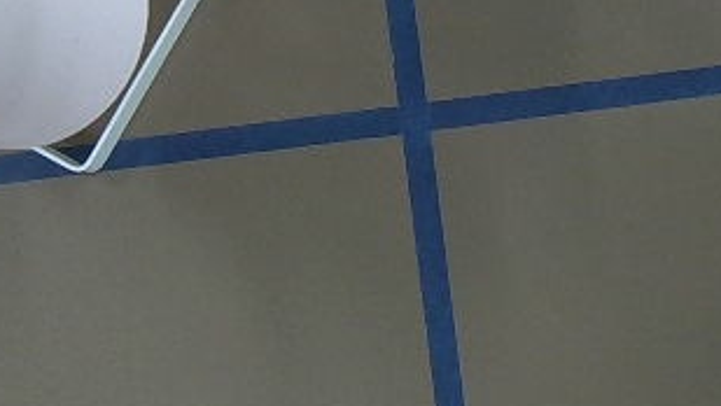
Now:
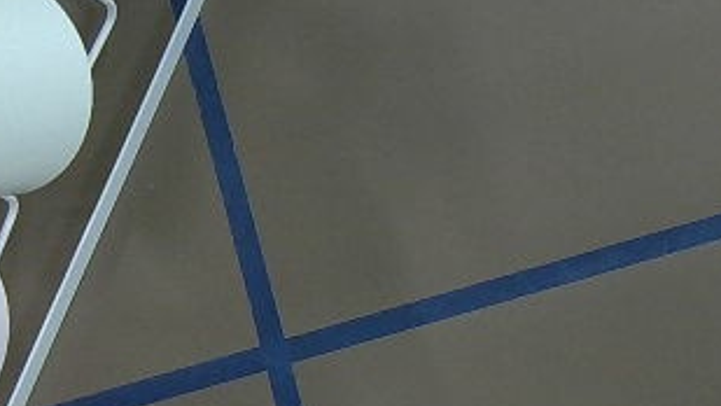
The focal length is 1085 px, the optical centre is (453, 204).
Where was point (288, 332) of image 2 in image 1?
[431, 95]
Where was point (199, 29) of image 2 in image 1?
out of view
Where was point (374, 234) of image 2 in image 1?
out of view
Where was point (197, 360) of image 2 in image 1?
[324, 110]
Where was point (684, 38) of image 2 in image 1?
out of view
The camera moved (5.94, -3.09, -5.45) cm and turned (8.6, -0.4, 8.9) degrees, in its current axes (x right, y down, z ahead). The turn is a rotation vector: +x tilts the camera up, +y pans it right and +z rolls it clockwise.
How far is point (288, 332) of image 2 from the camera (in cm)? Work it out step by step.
Same point in image 1: (431, 95)
Lens distortion: small
Corrected for the turn = (431, 95) rotated by (-8.6, 0.4, -8.9) degrees = (435, 262)
Parallax in x = 435 - 288 = 147 px
Pixels from centre = 435 - 453 = -18 px
Depth = (focal length * move right - pixels from centre * move ahead) / parallax = (1085 * 5.94 - (-18) * (-5.45)) / 147 = (6444.9 - 98.1) / 147 = 6346.8 / 147 = 43.2 cm
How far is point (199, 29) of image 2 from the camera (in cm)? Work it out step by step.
Same point in image 1: out of view, so can't triangulate
Depth: about 44.7 cm
